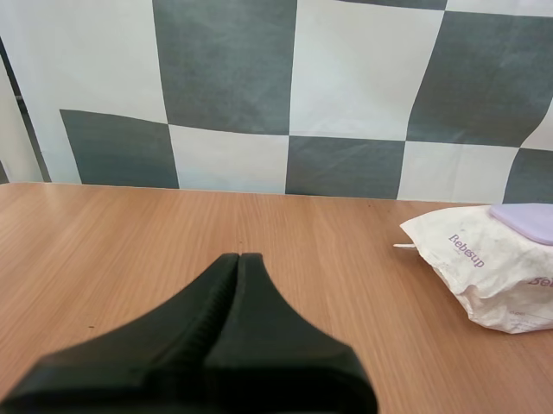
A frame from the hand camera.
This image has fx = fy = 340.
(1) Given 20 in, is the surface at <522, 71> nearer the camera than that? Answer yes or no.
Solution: yes
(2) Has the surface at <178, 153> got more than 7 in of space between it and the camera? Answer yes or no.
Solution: yes
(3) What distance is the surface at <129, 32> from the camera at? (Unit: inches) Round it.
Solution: about 15 in
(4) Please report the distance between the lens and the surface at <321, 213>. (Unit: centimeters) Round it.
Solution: about 43 cm
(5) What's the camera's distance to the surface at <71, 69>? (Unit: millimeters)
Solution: about 398 mm
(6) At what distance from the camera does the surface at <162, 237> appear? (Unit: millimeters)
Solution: about 369 mm
